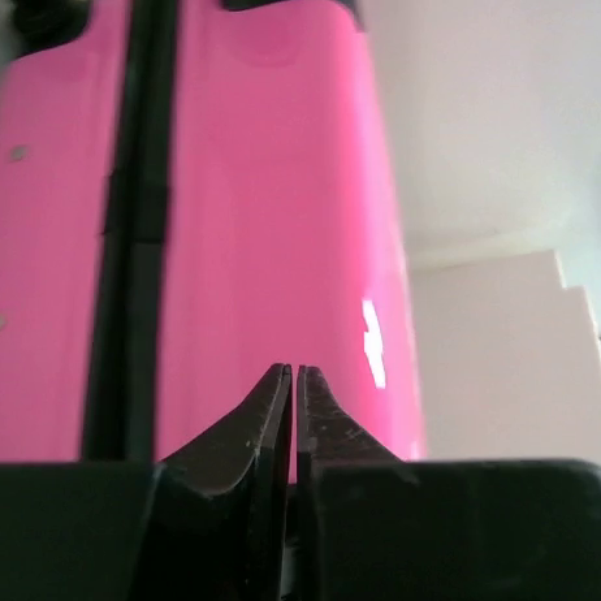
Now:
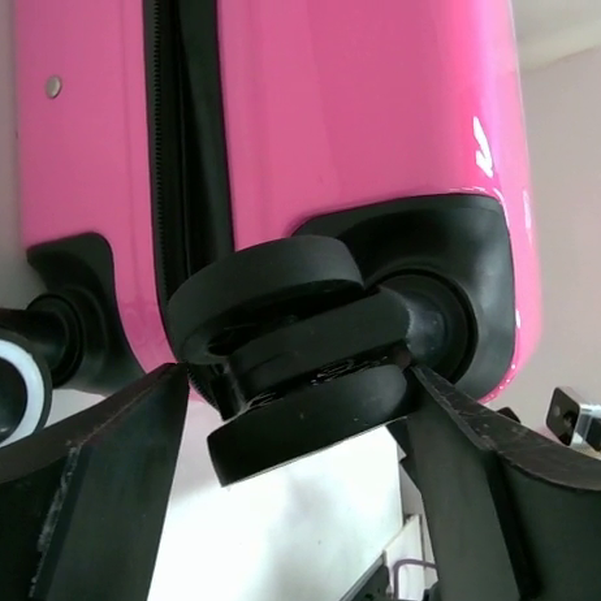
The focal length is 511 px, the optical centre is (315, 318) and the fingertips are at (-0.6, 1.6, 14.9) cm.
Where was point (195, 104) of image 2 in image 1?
[130, 370]
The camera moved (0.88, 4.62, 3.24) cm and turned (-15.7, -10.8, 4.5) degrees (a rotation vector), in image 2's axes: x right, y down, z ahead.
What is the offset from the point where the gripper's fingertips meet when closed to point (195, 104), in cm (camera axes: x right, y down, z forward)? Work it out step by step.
In image 1: (130, 370)
Lens distortion: small
Corrected for the turn = (130, 370) rotated by (15.7, 10.8, -4.5) degrees = (232, 240)
Shift in y = 240 − 104 = 136 px
Pixels from centre = 240 − 318 = -78 px
Depth = (focal length × move down − pixels from centre × move ahead) / shift = (511 × 4.62 − (-78) × 3.24) / 136 = (2360.82 − (-252.72)) / 136 = 2613.54 / 136 = 19.2 cm
Right of the camera = (x − centre x) × depth / focal length = (195 − 315) × 19.2 / 511 = -4.5 cm
Down from the camera = (y − centre y) × depth / focal length = (104 − 318) × 19.2 / 511 = -8.0 cm
From the fingertips = (right, down, depth) − fingertips = (-4.5, -8.0, 19.2) − (-0.6, 1.6, 14.9) = (-3.9, -9.6, 4.3) cm
Would closing now pinch that exact spot? no
